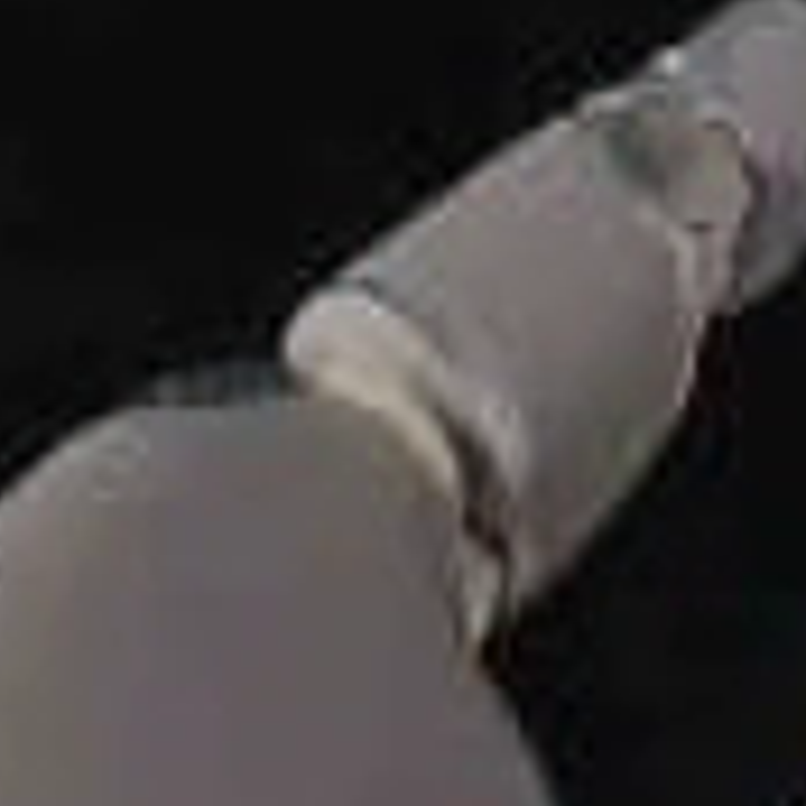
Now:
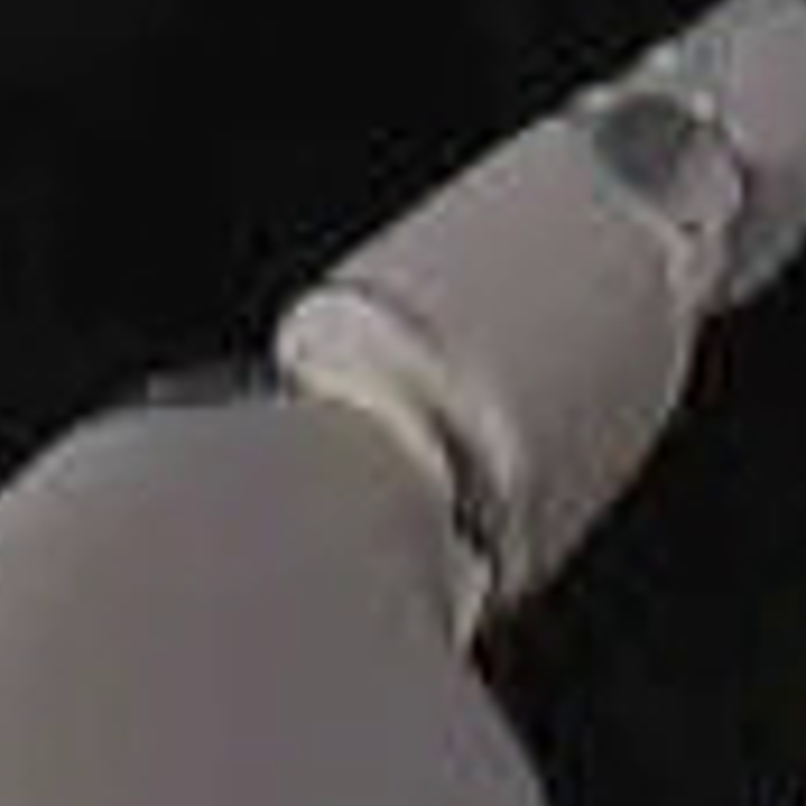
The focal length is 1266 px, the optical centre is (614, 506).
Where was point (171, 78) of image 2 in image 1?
out of view
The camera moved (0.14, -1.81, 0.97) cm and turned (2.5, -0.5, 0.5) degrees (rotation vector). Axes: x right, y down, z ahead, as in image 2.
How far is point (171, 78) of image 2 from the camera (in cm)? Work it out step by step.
In image 1: out of view, so can't triangulate
Depth by eye: about 78.0 cm
